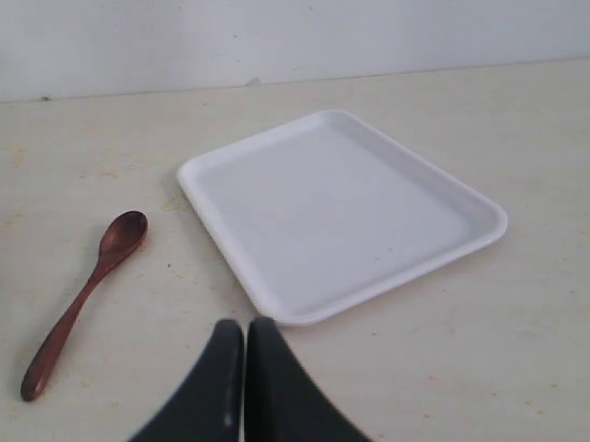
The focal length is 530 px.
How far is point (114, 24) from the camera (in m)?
0.69
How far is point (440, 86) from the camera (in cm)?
59.7
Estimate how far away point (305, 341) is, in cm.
34.1
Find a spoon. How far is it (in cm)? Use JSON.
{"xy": [127, 229], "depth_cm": 45.7}
